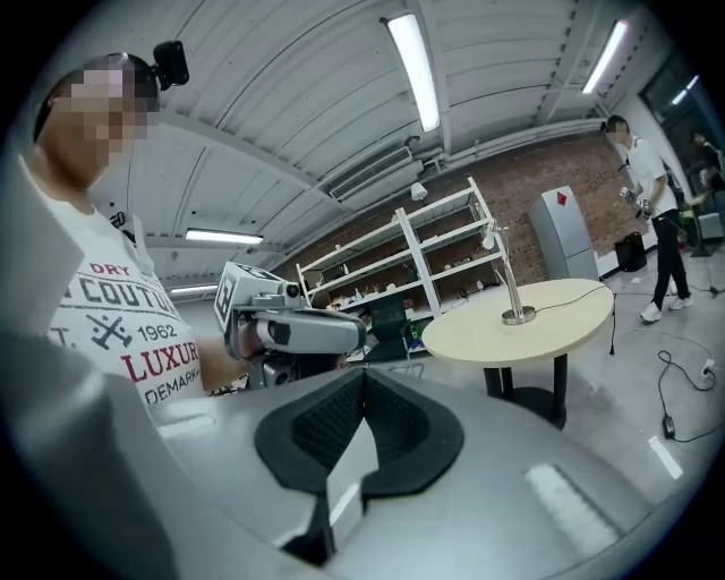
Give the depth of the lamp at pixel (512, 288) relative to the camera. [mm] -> Estimated at 545 mm.
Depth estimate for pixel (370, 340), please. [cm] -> It's 253.2 cm away.
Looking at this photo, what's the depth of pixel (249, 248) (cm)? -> 254.6 cm, roughly.
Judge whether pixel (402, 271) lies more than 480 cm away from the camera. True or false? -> False.
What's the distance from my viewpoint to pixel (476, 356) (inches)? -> The depth is 19.2 in.
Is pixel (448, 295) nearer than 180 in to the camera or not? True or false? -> True.
